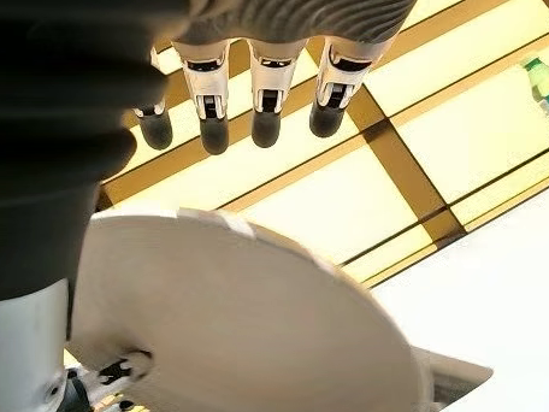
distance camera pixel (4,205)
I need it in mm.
52 millimeters
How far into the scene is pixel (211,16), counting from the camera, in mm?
73 millimeters
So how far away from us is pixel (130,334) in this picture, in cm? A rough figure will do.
23 centimeters
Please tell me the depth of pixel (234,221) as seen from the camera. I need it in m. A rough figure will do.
0.17 meters
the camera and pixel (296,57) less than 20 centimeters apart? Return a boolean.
true
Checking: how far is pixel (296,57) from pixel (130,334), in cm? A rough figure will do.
19 centimeters
